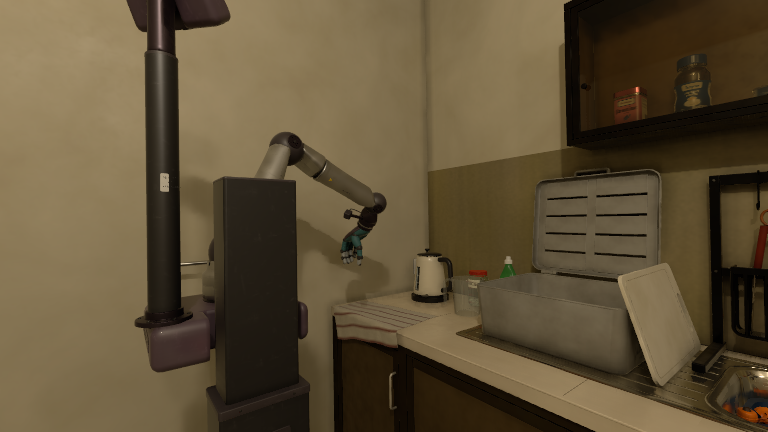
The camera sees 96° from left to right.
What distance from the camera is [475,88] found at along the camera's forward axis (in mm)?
1679

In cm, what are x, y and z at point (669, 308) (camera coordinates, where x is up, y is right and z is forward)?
(-25.1, 77.5, 94.1)

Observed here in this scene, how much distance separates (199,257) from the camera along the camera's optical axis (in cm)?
125.2

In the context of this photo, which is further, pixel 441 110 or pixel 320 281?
pixel 441 110

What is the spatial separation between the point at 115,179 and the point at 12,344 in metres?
0.528

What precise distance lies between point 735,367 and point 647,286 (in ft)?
0.927

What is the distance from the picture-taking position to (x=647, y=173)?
3.670 feet

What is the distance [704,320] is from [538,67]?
105.0 centimetres

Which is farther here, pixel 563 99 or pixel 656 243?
pixel 563 99

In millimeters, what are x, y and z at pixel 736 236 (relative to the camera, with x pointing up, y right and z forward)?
(-57, 986, 969)

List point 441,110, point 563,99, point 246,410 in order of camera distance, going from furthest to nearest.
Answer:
point 441,110 → point 563,99 → point 246,410

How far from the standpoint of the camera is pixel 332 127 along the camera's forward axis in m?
1.588

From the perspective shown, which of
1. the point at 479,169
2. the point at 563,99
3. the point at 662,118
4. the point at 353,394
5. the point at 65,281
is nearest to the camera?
the point at 662,118

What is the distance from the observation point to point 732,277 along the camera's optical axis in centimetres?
90.7

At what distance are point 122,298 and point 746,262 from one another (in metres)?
1.854

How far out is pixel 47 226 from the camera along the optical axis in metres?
1.015

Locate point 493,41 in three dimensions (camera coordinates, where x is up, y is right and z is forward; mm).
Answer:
(803, 504, 1596)

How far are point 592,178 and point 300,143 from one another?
102.6 cm

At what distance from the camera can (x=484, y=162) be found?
1.641 meters

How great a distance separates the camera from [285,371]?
0.678m

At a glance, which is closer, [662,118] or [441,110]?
[662,118]

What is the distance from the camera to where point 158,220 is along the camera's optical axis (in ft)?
1.986

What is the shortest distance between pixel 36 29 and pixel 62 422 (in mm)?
1156
